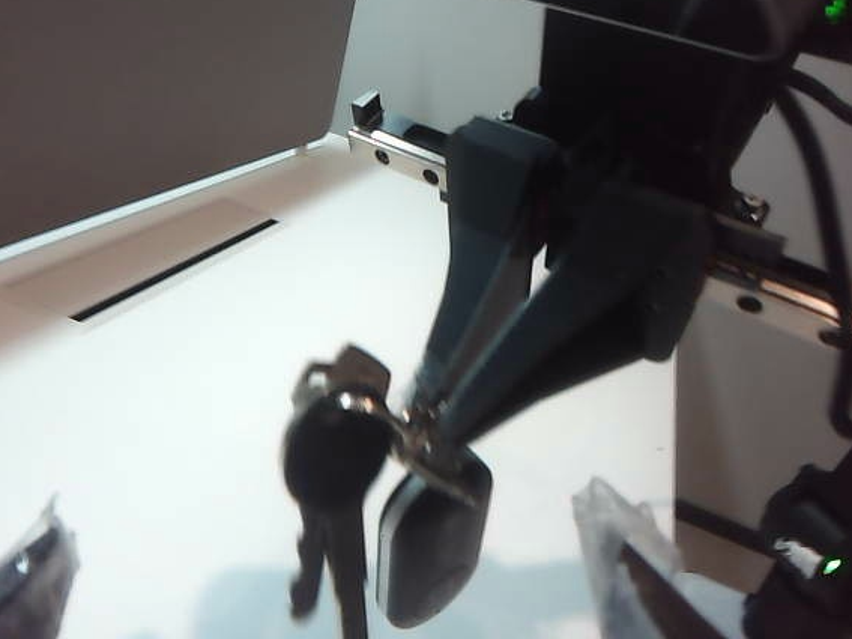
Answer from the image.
Ignoring sideways offset, the dark-headed key is ahead of the fingertips along the approach axis by 1.5 in.
